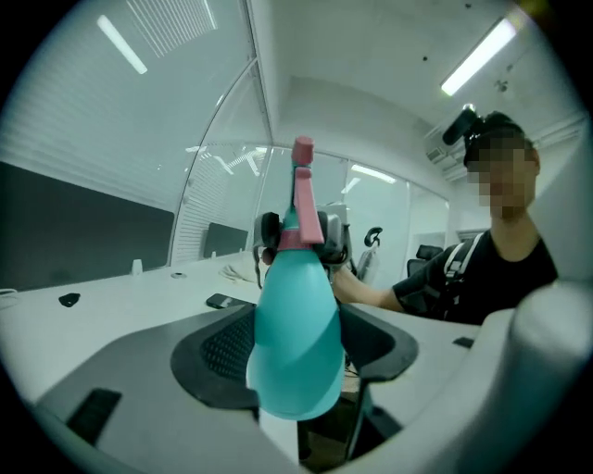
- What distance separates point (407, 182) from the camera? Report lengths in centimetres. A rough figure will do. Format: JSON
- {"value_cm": 197}
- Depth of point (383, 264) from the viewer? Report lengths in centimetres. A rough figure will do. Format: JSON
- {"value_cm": 191}
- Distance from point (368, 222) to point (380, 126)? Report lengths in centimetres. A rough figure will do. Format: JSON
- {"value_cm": 186}
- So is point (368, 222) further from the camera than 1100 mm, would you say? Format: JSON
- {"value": true}
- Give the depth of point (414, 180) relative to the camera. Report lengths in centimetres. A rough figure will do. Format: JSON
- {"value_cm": 193}
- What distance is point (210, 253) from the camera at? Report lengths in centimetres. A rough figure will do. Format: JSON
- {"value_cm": 88}
